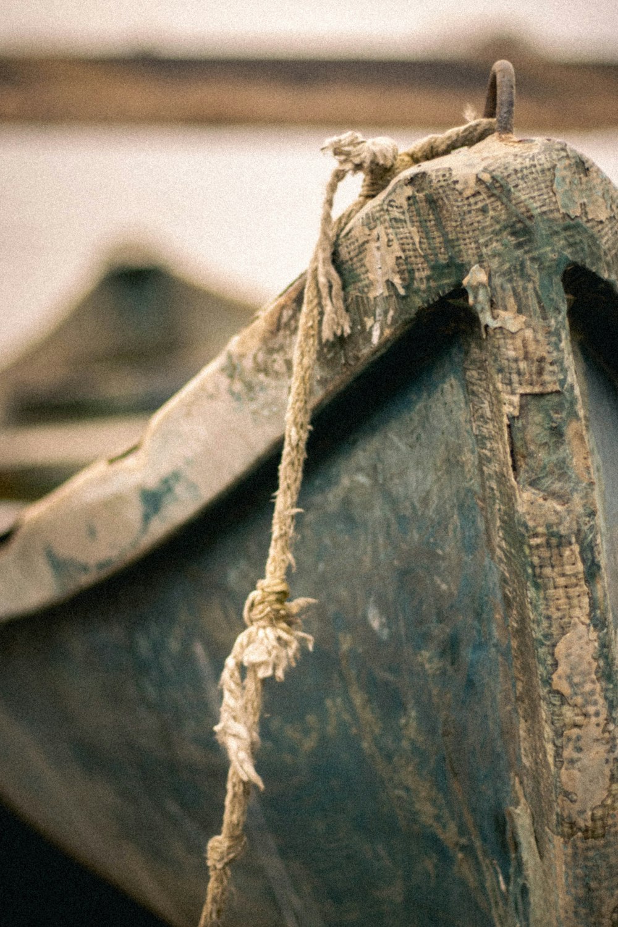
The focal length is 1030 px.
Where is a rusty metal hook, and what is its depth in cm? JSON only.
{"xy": [501, 96], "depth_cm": 60.9}
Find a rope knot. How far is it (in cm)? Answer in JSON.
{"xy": [361, 152], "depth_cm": 61.6}
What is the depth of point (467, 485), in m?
0.64
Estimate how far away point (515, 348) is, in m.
0.58
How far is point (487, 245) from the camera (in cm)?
57.3
